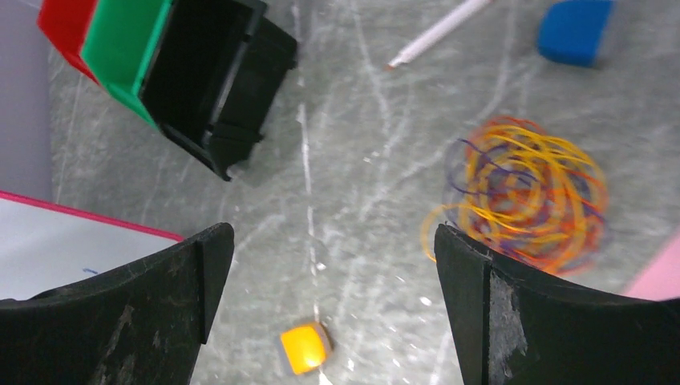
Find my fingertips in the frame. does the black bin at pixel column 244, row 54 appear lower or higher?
Higher.
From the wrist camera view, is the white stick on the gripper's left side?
Nope.
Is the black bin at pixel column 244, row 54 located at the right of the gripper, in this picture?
Nope.
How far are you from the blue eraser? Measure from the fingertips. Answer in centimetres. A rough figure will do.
Approximately 25 centimeters.
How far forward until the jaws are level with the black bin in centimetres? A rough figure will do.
Approximately 22 centimeters.
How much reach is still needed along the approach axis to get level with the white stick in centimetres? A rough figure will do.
Approximately 23 centimeters.
